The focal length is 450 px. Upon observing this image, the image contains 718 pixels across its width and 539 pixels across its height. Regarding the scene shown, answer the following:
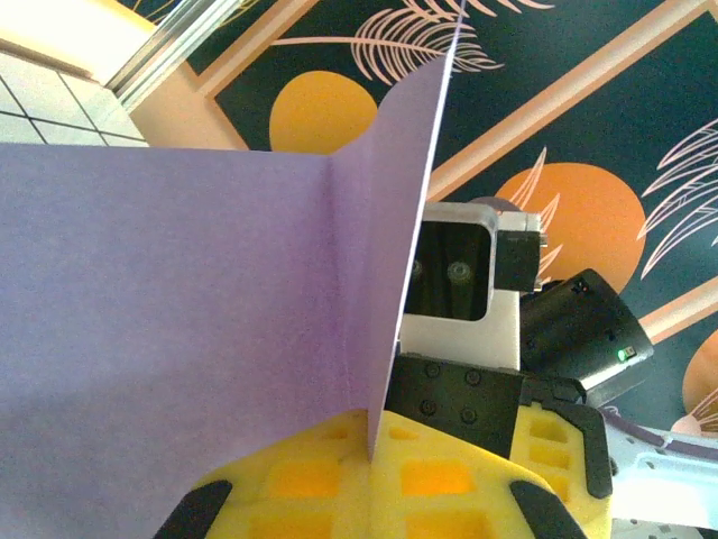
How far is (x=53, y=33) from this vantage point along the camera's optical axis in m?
0.574

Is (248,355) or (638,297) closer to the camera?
(248,355)

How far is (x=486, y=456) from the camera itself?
71 mm

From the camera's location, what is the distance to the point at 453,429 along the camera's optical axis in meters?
0.175

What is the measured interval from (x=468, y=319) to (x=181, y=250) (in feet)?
0.367

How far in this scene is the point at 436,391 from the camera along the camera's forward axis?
178mm

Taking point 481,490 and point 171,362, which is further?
point 171,362

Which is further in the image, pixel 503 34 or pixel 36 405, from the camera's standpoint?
pixel 503 34

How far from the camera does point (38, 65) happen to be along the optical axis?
1.836 feet

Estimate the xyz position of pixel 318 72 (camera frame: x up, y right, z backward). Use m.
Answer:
(0.310, -0.060, -0.686)

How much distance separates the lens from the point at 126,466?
0.133 meters

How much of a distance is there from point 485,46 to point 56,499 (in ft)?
2.232

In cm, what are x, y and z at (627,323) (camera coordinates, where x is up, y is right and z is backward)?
(-2.6, 13.7, -22.2)

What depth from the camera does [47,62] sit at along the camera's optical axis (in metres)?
0.587

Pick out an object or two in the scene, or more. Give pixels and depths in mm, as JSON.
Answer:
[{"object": "paper", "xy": [169, 292], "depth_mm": 143}]

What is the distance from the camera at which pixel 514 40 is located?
0.613 metres

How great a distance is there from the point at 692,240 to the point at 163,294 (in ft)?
2.291

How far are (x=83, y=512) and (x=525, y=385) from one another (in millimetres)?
148
